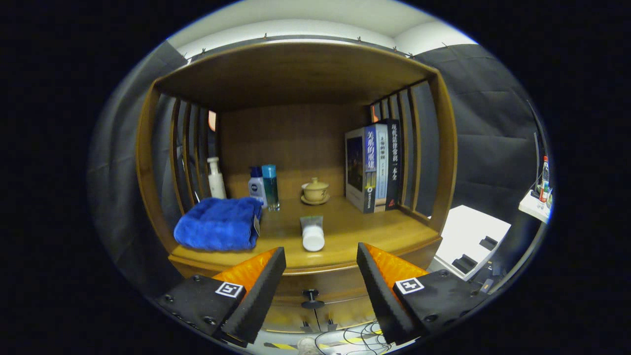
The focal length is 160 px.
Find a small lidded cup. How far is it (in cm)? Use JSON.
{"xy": [315, 189], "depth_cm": 45.2}
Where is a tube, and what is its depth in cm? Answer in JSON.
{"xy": [313, 233], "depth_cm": 25.4}
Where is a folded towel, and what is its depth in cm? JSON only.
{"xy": [217, 224], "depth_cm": 24.4}
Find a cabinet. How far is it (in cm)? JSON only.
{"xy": [296, 74], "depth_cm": 26.4}
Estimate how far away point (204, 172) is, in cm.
36.5
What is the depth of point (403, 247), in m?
0.23
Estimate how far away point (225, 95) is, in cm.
30.6
